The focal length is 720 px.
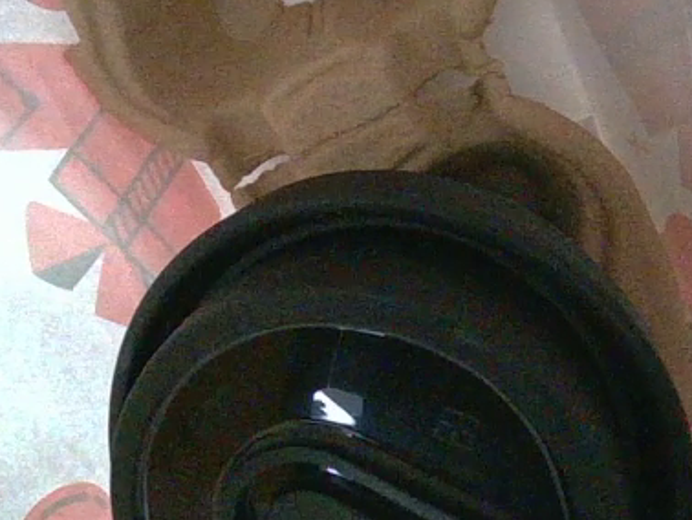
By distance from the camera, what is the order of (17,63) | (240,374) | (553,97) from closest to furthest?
(240,374)
(17,63)
(553,97)

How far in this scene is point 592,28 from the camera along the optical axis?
0.20 m

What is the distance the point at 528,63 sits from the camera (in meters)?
0.20

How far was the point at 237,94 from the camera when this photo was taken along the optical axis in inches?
7.30

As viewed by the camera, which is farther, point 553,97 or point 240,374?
point 553,97

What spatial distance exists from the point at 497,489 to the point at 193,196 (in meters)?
0.12

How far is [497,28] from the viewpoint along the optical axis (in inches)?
7.80

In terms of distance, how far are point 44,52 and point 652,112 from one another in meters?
0.16

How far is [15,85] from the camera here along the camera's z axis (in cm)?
15.3

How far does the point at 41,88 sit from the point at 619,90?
152 mm

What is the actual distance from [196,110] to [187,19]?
25 mm

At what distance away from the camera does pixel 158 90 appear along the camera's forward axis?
6.90 inches

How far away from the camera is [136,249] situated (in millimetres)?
170

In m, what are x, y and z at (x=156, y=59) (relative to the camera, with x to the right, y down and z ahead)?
(-0.047, -0.049, 0.175)

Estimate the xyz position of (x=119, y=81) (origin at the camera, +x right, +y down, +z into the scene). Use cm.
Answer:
(-5.4, -4.3, 17.0)

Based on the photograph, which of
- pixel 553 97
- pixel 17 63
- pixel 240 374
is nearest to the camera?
pixel 240 374

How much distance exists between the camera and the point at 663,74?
199 mm

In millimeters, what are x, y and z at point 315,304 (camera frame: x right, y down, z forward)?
(-4, 6, 90)

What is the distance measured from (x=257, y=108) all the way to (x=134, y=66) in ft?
0.11

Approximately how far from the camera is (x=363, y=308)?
0.294 ft

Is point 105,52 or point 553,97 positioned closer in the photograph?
point 105,52

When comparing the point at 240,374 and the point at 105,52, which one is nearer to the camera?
the point at 240,374
